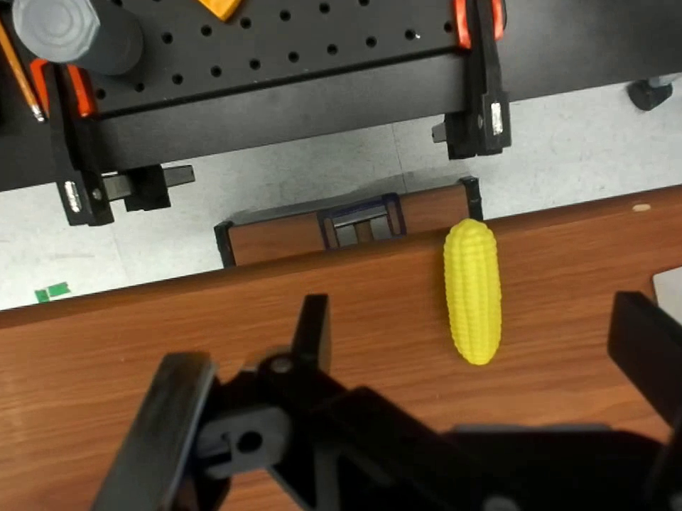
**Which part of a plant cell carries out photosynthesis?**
The chloroplast

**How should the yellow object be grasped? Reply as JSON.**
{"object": "yellow toy corn", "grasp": "across its narrow width, near the middle", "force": "gentle"}

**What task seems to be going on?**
Probably a robot picking up an object

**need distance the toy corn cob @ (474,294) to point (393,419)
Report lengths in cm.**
22.8 centimetres.

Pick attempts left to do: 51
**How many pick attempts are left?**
There are 51 pick attempts left.

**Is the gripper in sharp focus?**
No, it's somewhat blurry

